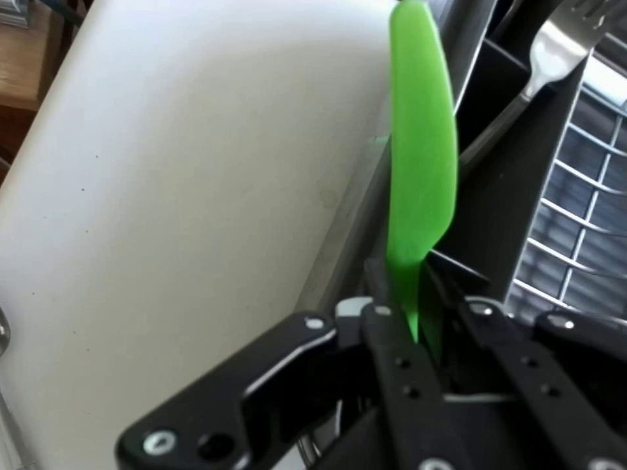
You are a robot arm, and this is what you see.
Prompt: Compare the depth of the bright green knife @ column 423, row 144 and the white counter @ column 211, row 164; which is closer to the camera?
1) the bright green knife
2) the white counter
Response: 1

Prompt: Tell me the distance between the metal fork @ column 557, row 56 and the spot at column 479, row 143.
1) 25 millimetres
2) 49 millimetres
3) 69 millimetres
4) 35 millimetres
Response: 2

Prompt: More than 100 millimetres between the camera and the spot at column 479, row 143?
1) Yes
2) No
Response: 1

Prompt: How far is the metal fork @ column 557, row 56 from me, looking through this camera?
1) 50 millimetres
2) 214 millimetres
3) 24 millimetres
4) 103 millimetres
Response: 2

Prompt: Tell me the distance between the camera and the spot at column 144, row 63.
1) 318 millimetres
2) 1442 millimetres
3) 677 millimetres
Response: 1

